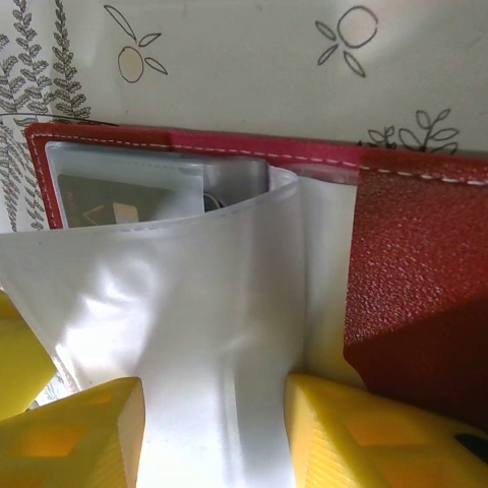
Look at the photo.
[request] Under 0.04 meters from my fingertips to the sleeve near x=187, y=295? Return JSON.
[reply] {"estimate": true}
